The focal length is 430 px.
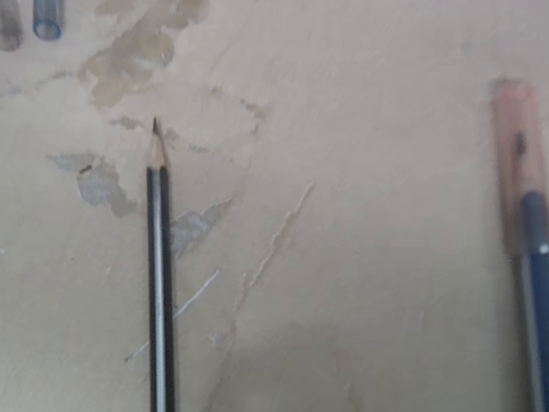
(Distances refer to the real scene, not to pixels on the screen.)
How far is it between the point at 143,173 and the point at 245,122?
40 mm

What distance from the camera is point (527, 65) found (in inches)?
5.70

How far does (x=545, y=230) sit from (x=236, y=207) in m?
0.085

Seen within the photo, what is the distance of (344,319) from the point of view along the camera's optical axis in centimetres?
12.8

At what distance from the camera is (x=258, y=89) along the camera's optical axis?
15.5 cm

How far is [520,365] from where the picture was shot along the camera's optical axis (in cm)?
12.0

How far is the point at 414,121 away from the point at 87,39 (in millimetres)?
128

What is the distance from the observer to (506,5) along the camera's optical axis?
15.2cm

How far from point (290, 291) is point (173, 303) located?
38 millimetres

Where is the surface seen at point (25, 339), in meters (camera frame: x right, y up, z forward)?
(-0.086, -0.043, 0.138)

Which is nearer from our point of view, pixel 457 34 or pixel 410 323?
pixel 410 323

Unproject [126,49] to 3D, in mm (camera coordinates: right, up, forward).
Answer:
(-59, 57, 169)

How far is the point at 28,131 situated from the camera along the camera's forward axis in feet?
0.539

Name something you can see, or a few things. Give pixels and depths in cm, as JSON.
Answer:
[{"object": "bare pencil", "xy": [161, 291], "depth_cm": 13.6}]

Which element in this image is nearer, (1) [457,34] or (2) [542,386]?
(2) [542,386]

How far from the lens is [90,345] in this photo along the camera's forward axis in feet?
0.443

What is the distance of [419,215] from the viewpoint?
0.135 metres
